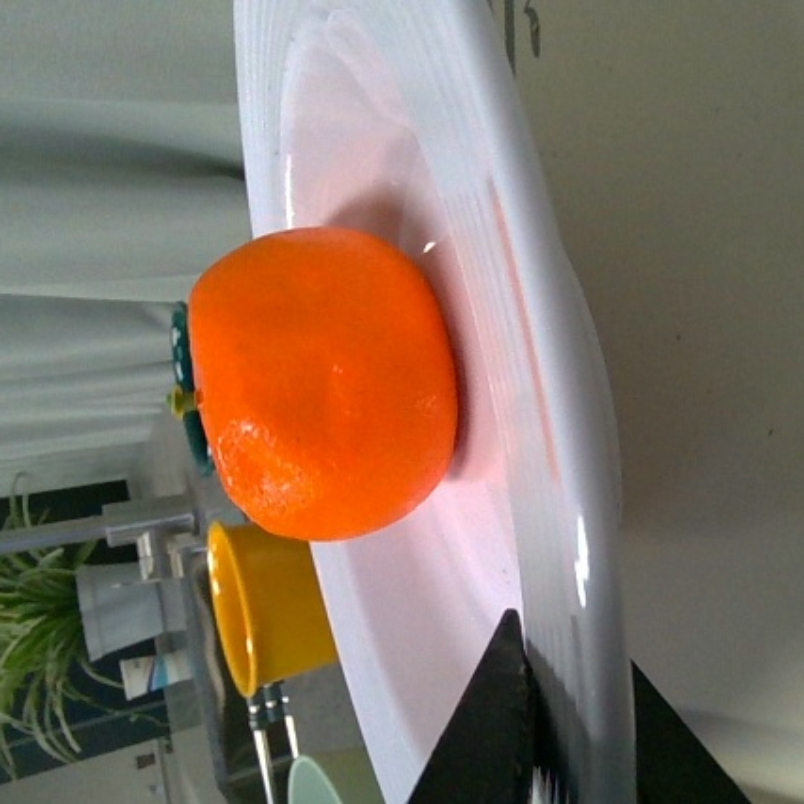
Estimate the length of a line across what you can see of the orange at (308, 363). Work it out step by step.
Actual size ≈ 6.6 cm
Edges: (273, 233), (357, 538)
Apparent size = √((357 - 273)² + (538 - 233)²) = 316 px
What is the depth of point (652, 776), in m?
0.07
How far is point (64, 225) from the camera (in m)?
0.39
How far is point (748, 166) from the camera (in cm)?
12.3
